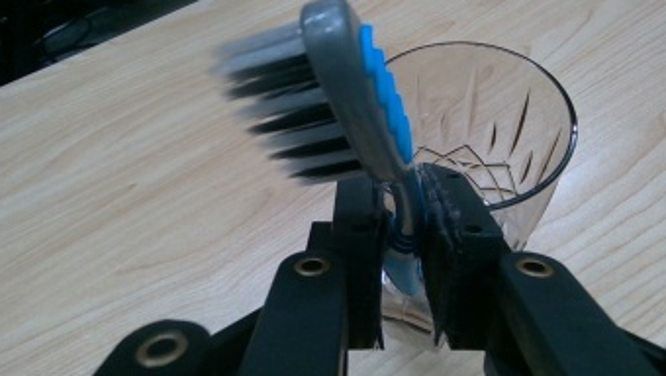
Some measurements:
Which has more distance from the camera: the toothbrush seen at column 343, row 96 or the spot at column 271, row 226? The spot at column 271, row 226, by depth.
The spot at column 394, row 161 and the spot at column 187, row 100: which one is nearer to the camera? The spot at column 394, row 161, I think.
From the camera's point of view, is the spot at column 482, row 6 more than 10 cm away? Yes
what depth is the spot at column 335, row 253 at 7.9 cm.
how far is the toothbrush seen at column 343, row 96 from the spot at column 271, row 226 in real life Approximately 19.9 cm.
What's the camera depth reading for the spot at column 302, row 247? Somewhere near 24.0 cm.
